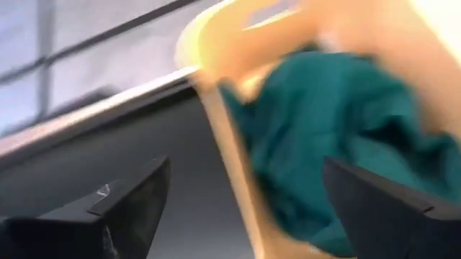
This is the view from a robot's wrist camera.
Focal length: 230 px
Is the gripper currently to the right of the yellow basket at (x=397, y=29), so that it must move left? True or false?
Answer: False.
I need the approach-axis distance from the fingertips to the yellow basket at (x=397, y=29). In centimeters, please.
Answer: 14.1 centimeters.
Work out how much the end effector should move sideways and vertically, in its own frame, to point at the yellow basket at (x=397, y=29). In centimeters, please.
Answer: Right: 14.7 centimeters; up: 6.8 centimeters.
